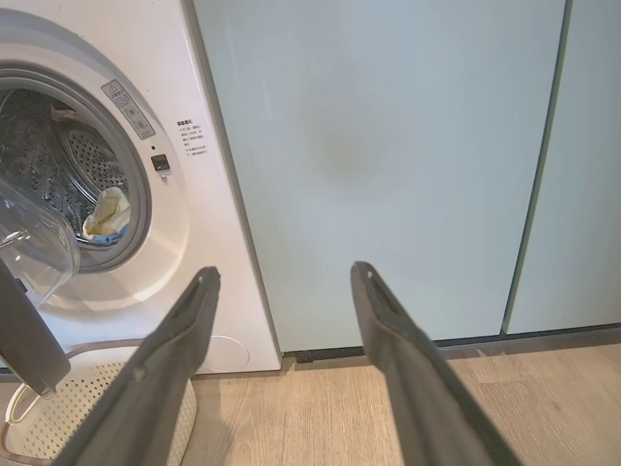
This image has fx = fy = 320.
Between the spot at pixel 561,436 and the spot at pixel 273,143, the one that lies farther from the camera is the spot at pixel 561,436.
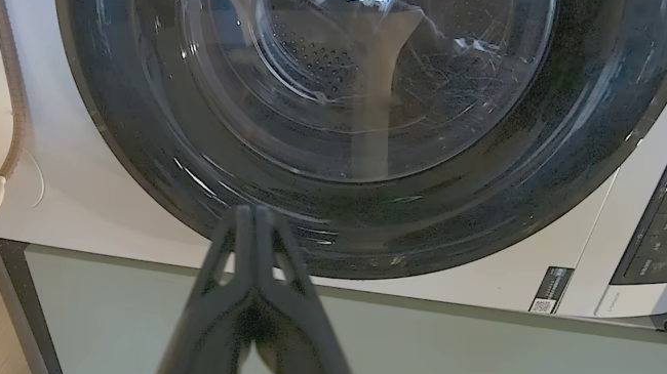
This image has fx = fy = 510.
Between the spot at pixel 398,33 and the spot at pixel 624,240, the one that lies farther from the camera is the spot at pixel 624,240.
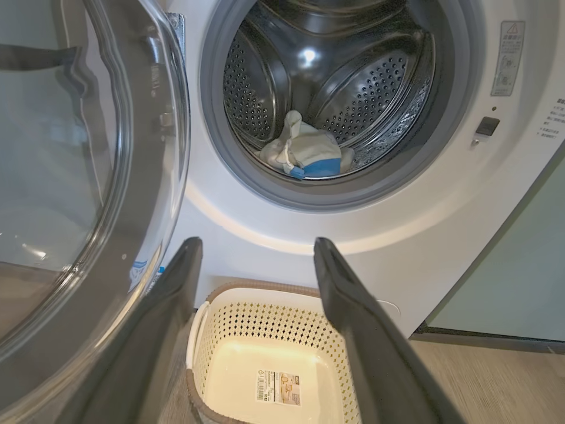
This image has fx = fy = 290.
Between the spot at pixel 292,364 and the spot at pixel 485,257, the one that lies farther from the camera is the spot at pixel 292,364.
